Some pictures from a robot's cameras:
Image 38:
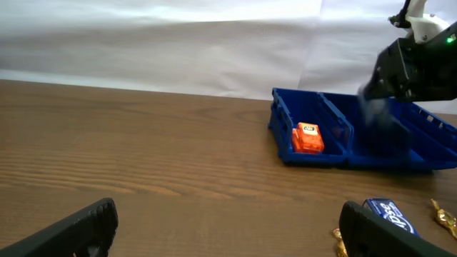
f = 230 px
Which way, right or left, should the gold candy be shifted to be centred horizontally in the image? left
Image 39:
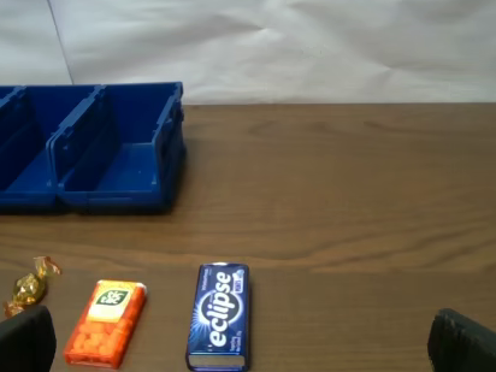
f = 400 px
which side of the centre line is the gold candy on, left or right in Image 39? left
